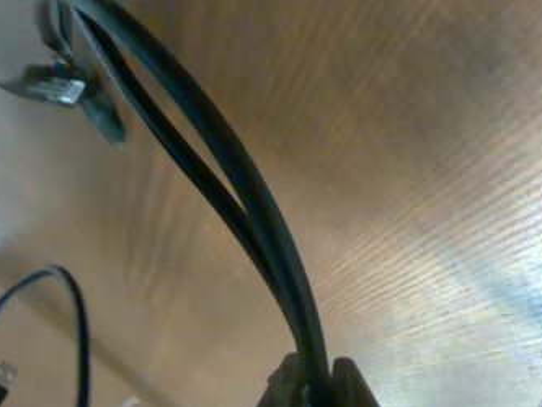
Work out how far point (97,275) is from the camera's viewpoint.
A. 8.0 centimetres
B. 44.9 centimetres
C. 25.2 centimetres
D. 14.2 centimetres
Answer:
B
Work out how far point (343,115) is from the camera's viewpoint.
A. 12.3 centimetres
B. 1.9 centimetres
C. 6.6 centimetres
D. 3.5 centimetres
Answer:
A
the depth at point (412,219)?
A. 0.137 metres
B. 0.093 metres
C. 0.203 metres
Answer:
A
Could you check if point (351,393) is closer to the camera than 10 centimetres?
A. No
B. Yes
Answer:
B
